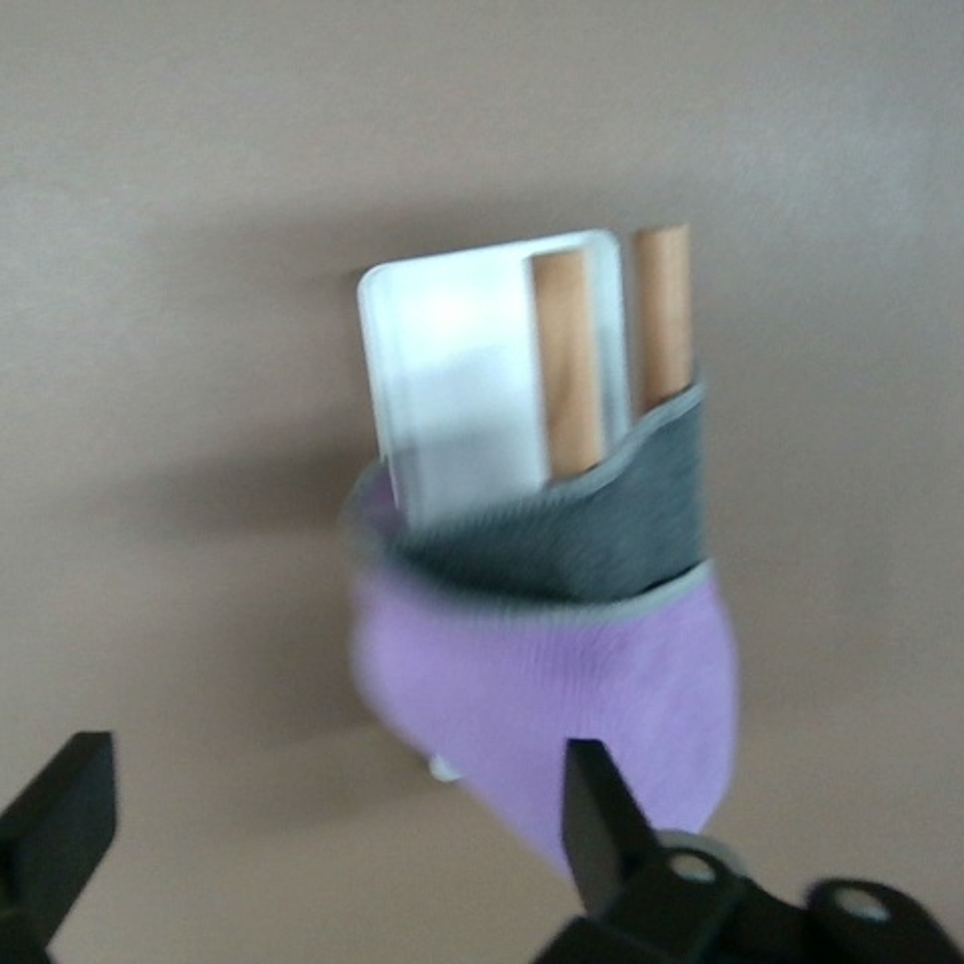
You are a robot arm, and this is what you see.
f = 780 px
The hand-frame displacement from the fingertips to the rack seen at (454, 382) is 36 millimeters right, 93 millimeters up and 171 millimeters forward.
The estimated depth of the towel seen at (585, 683) from the camera is 220 millimeters.
The lateral move that lines the hand up with the towel seen at (585, 683) is 65 millimeters right.
